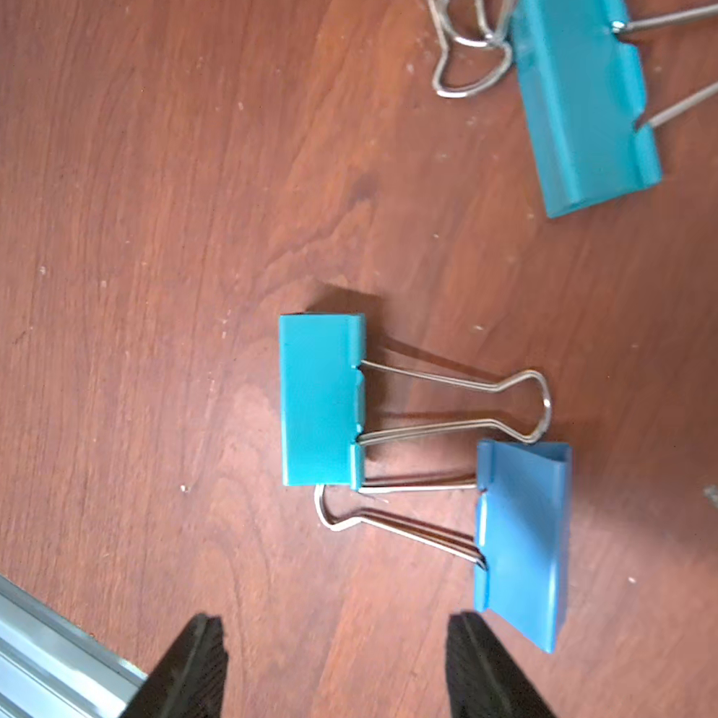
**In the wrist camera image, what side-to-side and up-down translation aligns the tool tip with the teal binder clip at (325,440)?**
Left 0.6 cm, then up 0.3 cm

